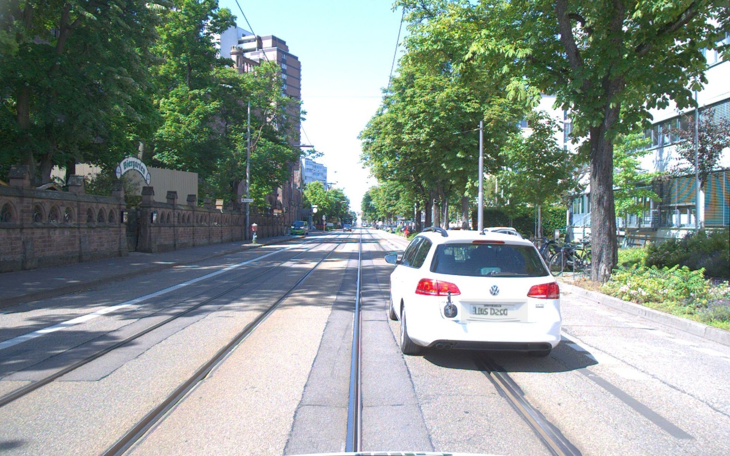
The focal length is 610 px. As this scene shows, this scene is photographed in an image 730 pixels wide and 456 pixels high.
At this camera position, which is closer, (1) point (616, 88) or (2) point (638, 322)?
(2) point (638, 322)

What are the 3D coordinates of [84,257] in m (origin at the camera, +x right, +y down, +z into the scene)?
(-9.80, 1.08, 21.03)

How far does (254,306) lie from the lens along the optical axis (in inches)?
451

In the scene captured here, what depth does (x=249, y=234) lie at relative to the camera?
52.5 m

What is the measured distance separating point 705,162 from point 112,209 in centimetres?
2699

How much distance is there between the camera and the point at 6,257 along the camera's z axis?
1668 centimetres

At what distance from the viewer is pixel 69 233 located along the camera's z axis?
20.2 meters

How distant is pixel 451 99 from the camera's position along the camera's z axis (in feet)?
112

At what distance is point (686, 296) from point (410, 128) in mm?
24900

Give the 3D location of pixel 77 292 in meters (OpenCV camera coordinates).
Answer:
(-7.10, 1.57, 14.84)

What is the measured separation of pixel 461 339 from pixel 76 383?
378 centimetres

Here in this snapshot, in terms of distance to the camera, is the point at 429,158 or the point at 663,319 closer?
the point at 663,319

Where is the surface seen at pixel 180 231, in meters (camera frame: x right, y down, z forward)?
(-10.00, 0.36, 32.23)

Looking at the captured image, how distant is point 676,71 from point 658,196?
21.3m

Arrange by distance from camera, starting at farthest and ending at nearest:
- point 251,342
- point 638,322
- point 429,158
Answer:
point 429,158
point 638,322
point 251,342

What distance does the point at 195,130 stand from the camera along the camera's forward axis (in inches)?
1682

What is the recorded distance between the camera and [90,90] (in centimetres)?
2434

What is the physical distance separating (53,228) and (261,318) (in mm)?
12167

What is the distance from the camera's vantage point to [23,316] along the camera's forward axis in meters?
10.9

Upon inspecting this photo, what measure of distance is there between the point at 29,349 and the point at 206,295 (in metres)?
5.95

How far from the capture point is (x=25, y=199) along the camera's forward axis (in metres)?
17.5

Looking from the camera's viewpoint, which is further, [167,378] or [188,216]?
[188,216]

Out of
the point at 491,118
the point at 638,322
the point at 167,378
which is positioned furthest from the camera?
the point at 491,118
